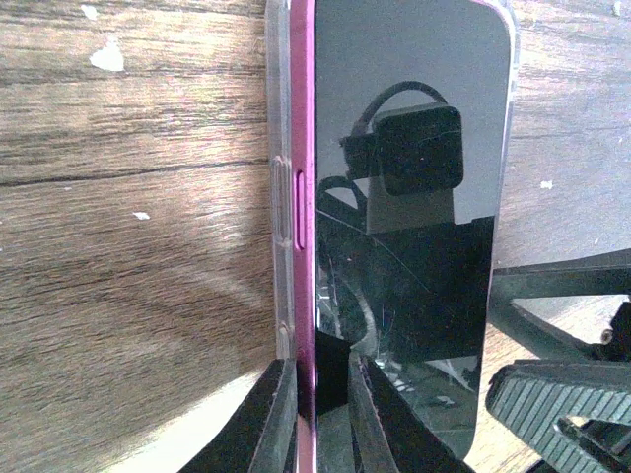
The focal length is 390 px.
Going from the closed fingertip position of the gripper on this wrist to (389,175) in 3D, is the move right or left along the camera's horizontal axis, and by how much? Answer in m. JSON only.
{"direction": "right", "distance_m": 0.017}

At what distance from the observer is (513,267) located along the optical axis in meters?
0.143

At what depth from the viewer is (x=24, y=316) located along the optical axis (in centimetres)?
7.4

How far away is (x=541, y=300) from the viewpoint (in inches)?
6.91

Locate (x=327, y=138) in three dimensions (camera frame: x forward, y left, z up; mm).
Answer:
(88, -2, 23)

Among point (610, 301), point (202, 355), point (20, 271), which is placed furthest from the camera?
point (610, 301)

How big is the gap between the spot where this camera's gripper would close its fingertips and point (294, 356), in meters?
0.009

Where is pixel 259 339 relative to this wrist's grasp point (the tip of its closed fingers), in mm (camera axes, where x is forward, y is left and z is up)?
(7, 16, 8)

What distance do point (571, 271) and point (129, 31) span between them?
0.145 meters

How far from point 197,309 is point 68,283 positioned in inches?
1.08

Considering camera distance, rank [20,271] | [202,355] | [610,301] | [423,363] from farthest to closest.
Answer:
[610,301] > [423,363] > [202,355] > [20,271]

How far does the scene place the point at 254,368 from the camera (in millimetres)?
103

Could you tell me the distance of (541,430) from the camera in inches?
3.67

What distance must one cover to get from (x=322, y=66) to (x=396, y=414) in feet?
0.232

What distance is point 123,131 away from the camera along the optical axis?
76 mm

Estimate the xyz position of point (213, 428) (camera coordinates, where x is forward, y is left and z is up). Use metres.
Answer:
(0.101, 0.028, -0.049)

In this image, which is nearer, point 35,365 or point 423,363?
point 35,365

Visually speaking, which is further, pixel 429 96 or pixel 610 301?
pixel 610 301

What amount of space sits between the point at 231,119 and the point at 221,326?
0.163 ft

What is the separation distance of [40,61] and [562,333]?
0.175 meters

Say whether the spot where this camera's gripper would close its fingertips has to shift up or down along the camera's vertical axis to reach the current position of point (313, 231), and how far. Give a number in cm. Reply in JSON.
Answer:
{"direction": "up", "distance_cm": 3.7}

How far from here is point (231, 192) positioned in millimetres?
90

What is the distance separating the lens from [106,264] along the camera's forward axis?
7.9cm

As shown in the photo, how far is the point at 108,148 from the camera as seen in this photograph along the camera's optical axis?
7.5 cm

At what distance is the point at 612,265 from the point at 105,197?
0.151 metres

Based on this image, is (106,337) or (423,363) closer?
(106,337)

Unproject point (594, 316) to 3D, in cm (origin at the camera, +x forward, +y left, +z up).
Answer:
(20.9, -15.0, -4.2)
